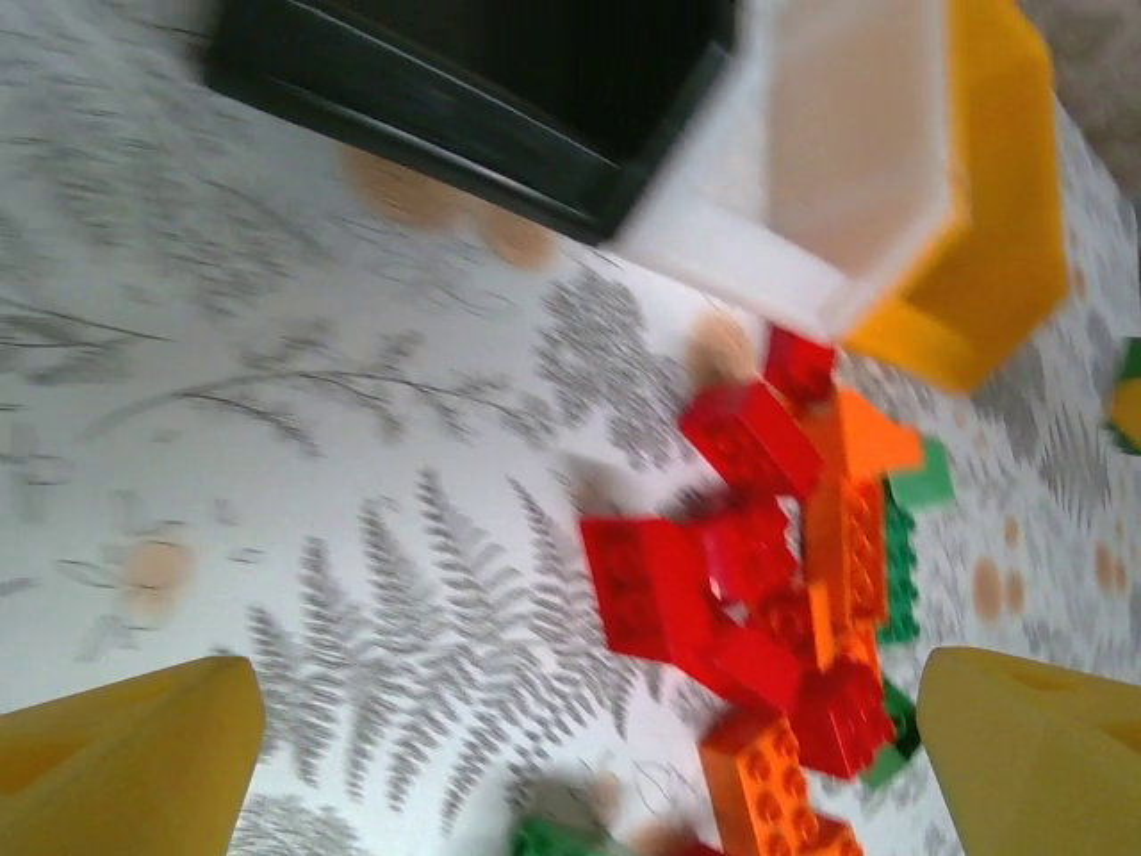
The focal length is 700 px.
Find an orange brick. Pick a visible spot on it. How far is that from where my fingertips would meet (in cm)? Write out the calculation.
Where the fingertips would meet: at (590, 683), depth ≈ 9.4 cm
Orange brick: at (751, 753), depth ≈ 24.7 cm
Forward = object depth - fingertip depth = 24.7 - 9.4 = 15.3 cm
Right of the fingertips ≈ 6.1 cm
Down from the fingertips ≈ 8.1 cm
Total distance = √(forward² + right² + down²) = √(15.3² + 6.1² + 8.1²) = 18.4 cm
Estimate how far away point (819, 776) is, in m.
0.299
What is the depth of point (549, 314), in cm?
23.6
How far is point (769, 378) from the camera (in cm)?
30.2
